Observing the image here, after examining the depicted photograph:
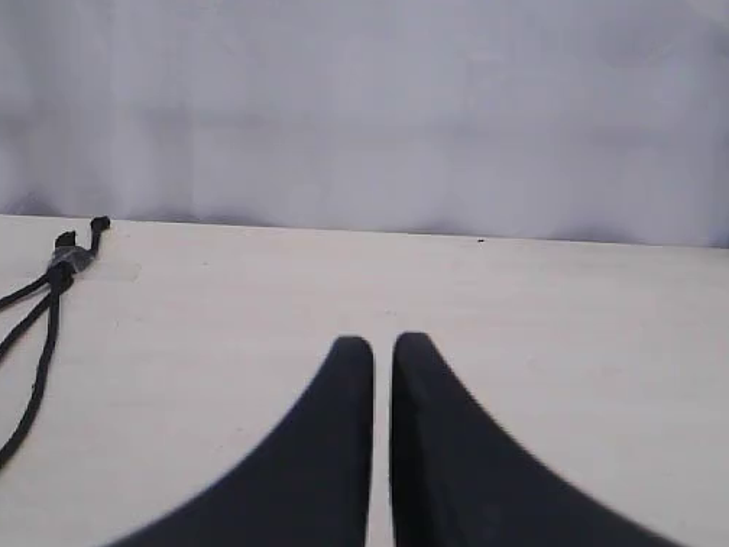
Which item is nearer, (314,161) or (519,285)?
(519,285)

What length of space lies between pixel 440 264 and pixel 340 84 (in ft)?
0.649

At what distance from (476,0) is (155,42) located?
0.299 meters

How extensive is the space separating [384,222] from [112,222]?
28.2cm

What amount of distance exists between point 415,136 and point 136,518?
44.1cm

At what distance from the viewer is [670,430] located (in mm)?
483

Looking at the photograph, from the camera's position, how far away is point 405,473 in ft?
0.320

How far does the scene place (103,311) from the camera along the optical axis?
579mm

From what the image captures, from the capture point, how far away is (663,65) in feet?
2.160

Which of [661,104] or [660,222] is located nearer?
[661,104]

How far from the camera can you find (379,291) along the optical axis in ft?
2.079

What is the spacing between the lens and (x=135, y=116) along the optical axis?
694 millimetres

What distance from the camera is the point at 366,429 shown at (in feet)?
0.295

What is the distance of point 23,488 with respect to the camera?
409 mm

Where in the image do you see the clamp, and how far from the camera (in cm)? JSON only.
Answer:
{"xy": [70, 255], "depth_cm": 62.7}

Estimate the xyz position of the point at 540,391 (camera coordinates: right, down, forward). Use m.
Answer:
(0.124, 0.083, 0.513)

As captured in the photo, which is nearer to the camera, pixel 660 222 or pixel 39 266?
pixel 39 266

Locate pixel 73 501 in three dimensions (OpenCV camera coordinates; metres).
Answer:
(-0.159, 0.124, 0.402)
